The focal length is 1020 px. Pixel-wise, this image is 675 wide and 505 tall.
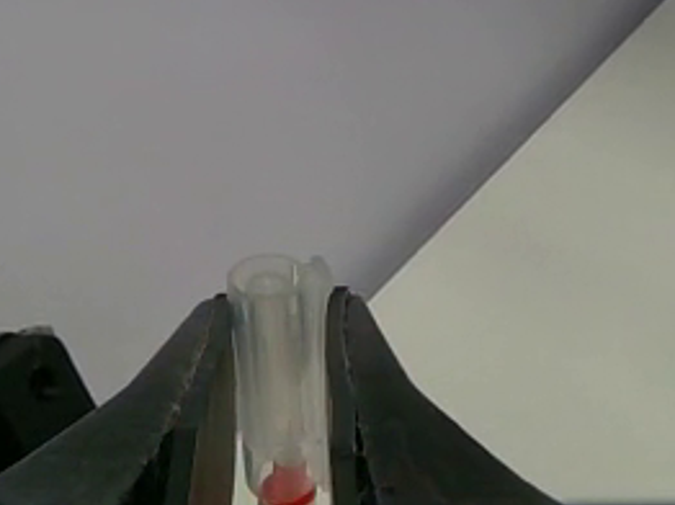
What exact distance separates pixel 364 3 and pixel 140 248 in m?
0.223

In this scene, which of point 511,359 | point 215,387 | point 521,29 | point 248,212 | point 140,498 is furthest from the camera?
point 521,29

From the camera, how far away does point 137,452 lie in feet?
0.297

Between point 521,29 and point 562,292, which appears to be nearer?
point 562,292

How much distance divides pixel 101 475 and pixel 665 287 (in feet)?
1.856

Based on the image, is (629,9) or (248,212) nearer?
(248,212)

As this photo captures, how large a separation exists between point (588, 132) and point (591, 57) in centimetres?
8.3

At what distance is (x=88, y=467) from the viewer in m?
0.087

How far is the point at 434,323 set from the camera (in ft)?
2.275

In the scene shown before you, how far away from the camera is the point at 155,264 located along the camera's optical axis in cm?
68.2

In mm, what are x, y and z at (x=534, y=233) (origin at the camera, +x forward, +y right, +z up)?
(700, 134, 14)

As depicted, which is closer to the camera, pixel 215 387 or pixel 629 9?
pixel 215 387

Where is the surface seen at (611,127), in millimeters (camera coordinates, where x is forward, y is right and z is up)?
(730, 197, 90)

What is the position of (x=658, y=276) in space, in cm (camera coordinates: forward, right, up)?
(61.7, 19.3, -1.4)

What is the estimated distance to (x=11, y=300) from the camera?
643 millimetres

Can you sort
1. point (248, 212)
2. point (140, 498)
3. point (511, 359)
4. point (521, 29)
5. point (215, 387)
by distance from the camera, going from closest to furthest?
1. point (140, 498)
2. point (215, 387)
3. point (511, 359)
4. point (248, 212)
5. point (521, 29)

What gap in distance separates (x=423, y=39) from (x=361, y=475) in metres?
0.655

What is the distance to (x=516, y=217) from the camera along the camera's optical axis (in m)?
0.720

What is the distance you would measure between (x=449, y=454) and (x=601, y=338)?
54.0 centimetres

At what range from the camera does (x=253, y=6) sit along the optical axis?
0.649 metres

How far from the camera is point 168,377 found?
0.111m

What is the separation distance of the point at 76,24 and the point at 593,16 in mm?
400

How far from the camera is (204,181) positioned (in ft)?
2.221
